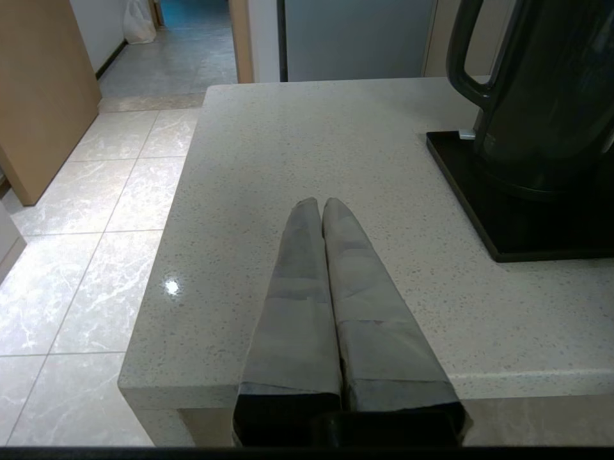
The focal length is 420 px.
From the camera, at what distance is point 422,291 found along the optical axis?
0.408 m

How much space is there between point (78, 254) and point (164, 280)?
1589 millimetres

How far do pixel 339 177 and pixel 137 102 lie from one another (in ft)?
9.682

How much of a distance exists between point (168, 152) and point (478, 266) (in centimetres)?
233.0

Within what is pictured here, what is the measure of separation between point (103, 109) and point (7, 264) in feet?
5.531

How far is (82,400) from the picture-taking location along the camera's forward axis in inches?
49.79

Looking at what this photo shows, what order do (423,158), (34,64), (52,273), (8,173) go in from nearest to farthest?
(423,158) → (52,273) → (8,173) → (34,64)

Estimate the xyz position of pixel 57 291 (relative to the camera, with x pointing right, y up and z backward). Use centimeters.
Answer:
(-99.2, -24.6, -159.9)

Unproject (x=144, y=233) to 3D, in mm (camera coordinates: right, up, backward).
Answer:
(-743, -16, -1876)

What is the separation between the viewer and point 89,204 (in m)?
2.055

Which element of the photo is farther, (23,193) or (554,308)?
(23,193)

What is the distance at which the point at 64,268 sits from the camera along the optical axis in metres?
1.698

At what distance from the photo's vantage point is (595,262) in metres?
0.439

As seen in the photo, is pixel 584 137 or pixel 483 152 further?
pixel 483 152

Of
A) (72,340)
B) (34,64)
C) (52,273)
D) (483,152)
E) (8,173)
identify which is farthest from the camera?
(34,64)

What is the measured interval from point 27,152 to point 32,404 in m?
1.310

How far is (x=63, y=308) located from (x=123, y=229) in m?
0.473

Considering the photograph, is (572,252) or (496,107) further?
(496,107)

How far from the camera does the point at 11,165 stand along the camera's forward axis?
187.0 cm

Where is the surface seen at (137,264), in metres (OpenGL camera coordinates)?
(-0.714, -0.144, -1.719)

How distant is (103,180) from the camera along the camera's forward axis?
2230mm

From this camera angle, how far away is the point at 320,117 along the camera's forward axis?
27.38 inches

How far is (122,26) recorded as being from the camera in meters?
4.191
